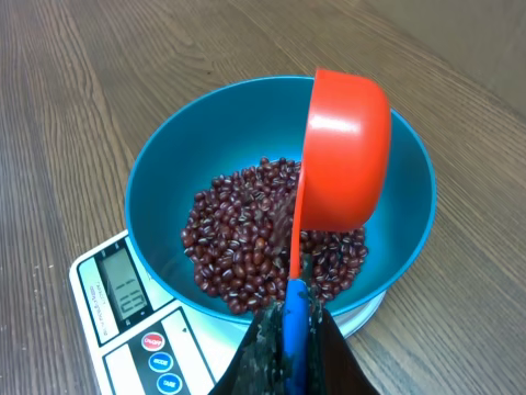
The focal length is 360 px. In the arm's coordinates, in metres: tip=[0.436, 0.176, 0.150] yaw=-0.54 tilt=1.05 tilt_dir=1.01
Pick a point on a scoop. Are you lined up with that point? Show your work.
Scoop: at (347, 127)
Where the gripper would land, going straight down: (304, 326)
Gap right in the picture ≈ 0.014 m
Gap up in the picture ≈ 0.068 m
Picture right, in the arm's axes = (cos(yaw), sin(yaw)) = (cos(-0.54), sin(-0.54)) = (0.858, -0.514)
Picture up, in the arm's axes = (-sin(yaw), cos(yaw)) = (0.514, 0.858)
Move = gap right · picture right + gap up · picture up = 0.014 · (0.858, -0.514) + 0.068 · (0.514, 0.858) = (0.047, 0.051) m
Target = tip + move = (0.436, 0.176) + (0.047, 0.051) = (0.483, 0.227) m
Distance to move = √(0.047² + 0.051²) = 0.069 m
Lined up (within 0.02 m)? 0.069 ≥ 0.02, so no
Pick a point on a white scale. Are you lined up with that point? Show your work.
White scale: at (162, 347)
Where the gripper would land, going straight down: (304, 326)
Gap right in the picture ≈ -0.084 m
Gap up in the picture ≈ 0.024 m, ignoring height (the point only appears below the landing spot because of the viewpoint)
Picture right, in the arm's axes = (cos(yaw), sin(yaw)) = (cos(-0.54), sin(-0.54)) = (0.858, -0.514)
Picture up, in the arm's axes = (-sin(yaw), cos(yaw)) = (0.514, 0.858)
Move = gap right · picture right + gap up · picture up = -0.084 · (0.858, -0.514) + 0.024 · (0.514, 0.858) = (-0.060, 0.064) m
Target = tip + move = (0.436, 0.176) + (-0.060, 0.064) = (0.376, 0.240) m
Distance to move = √((-0.060)² + 0.064²) = 0.088 m
Lined up (within 0.02 m)? 0.088 ≥ 0.02, so no
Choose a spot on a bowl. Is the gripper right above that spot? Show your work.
Bowl: at (240, 125)
Where the gripper would land, going straight down: (304, 326)
Gap right in the picture ≈ -0.045 m
Gap up in the picture ≈ 0.165 m
Picture right, in the arm's axes = (cos(yaw), sin(yaw)) = (cos(-0.54), sin(-0.54)) = (0.858, -0.514)
Picture up, in the arm's axes = (-sin(yaw), cos(yaw)) = (0.514, 0.858)
Move = gap right · picture right + gap up · picture up = -0.045 · (0.858, -0.514) + 0.165 · (0.514, 0.858) = (0.046, 0.165) m
Target = tip + move = (0.436, 0.176) + (0.046, 0.165) = (0.482, 0.341) m
Distance to move = √(0.046² + 0.165²) = 0.171 m
Lined up (within 0.02 m)? 0.171 ≥ 0.02, so no
